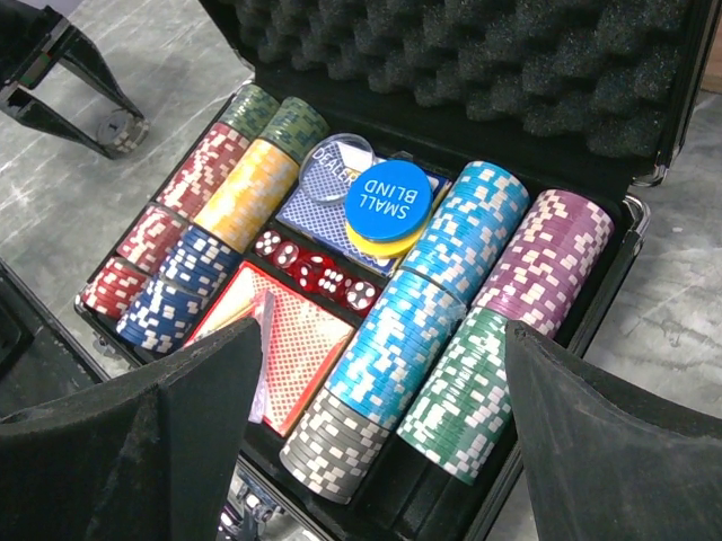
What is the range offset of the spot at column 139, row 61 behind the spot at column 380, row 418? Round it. About 29 cm.
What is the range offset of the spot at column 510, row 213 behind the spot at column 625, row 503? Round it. About 17 cm.
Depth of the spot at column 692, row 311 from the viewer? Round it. About 22 cm.
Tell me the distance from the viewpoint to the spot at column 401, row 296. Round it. About 23 cm.
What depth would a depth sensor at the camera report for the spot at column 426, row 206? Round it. About 26 cm.
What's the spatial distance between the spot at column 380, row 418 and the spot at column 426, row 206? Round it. About 11 cm.
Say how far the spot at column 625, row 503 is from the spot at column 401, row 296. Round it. About 17 cm.
